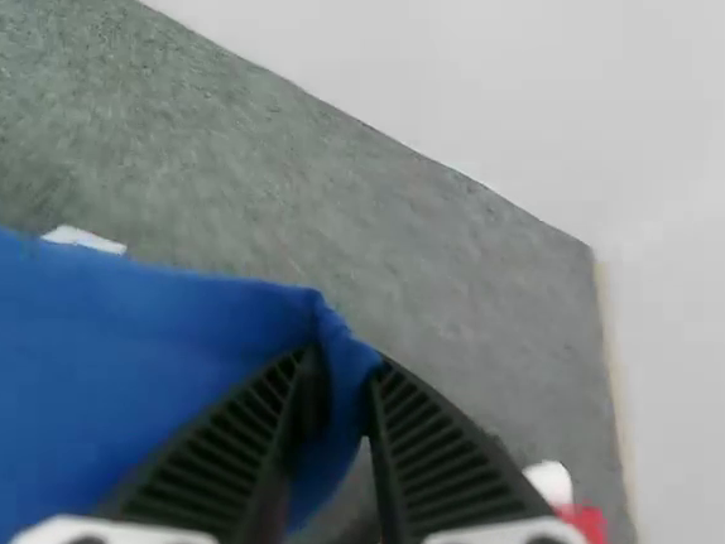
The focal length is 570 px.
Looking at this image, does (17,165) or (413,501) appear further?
(17,165)

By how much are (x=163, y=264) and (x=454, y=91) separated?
0.290 metres

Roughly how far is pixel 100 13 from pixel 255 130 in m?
0.140

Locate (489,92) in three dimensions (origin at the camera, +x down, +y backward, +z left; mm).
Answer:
(-158, -497, -112)

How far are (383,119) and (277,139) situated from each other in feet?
0.381

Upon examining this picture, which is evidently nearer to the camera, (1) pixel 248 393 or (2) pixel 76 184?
(1) pixel 248 393

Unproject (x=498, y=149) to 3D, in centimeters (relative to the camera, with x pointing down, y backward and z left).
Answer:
(-11.9, -54.9, -13.2)

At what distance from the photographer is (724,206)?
0.539m

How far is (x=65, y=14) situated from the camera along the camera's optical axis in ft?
1.355

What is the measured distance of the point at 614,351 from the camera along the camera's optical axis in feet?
1.942

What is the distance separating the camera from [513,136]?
1.753 feet

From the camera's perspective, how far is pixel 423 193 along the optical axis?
546 millimetres

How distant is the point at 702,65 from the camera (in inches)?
17.45

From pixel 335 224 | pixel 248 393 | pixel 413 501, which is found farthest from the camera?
pixel 335 224

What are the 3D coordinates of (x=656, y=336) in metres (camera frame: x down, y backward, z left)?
(0.064, -0.562, -0.291)

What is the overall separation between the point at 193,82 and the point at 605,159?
0.379 m

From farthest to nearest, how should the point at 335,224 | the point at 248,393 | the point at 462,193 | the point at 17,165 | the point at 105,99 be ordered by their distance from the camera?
the point at 462,193 → the point at 335,224 → the point at 105,99 → the point at 17,165 → the point at 248,393

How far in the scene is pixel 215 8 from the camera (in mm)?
465

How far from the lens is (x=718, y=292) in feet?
1.715

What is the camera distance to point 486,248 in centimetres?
56.6

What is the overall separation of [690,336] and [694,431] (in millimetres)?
87

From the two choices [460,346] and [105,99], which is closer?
[105,99]

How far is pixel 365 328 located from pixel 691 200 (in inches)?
14.33
